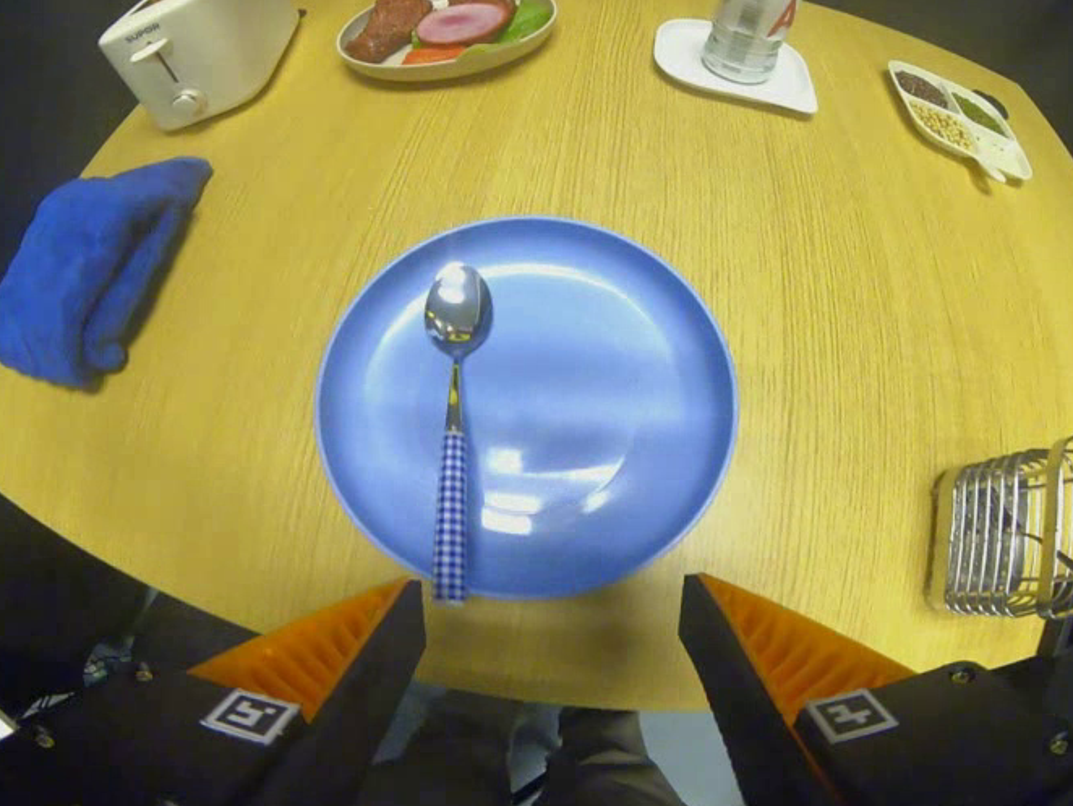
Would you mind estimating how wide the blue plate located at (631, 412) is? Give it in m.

0.202 m

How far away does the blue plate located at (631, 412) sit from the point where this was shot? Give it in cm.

26.0 cm

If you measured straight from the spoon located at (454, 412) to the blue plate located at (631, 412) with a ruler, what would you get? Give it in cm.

8.6 cm

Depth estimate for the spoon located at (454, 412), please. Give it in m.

0.244 m

